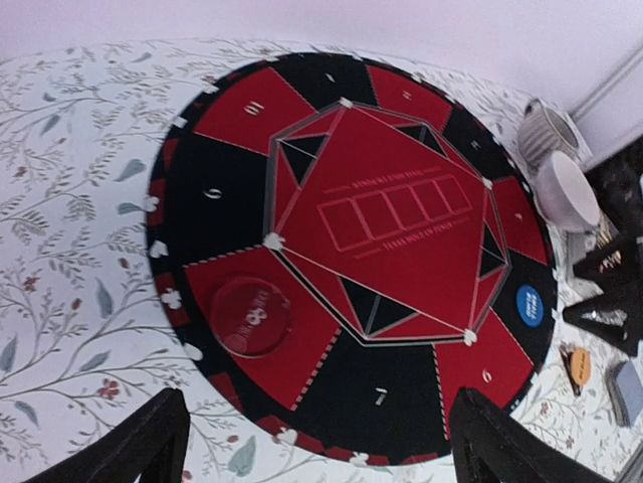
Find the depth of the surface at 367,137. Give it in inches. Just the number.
14.4

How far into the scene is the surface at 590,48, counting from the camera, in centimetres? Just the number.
47.5

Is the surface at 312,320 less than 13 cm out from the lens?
no

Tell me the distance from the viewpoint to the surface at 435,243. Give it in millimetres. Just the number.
330

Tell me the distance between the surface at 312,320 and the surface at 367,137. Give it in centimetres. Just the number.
21.1

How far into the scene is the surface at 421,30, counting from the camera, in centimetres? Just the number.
43.0

